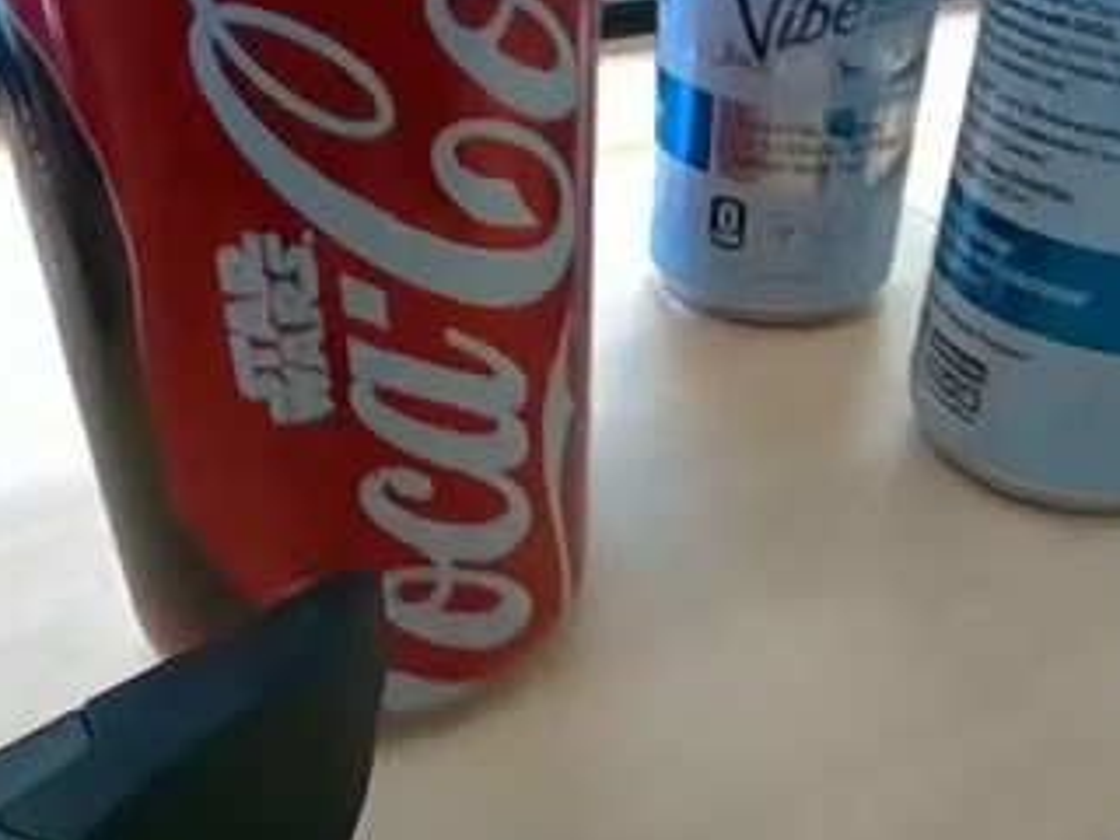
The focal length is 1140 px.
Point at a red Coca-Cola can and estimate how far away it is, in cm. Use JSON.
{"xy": [323, 204], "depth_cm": 11.1}
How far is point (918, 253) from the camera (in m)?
0.292
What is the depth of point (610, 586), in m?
0.184
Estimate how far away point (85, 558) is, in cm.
18.2
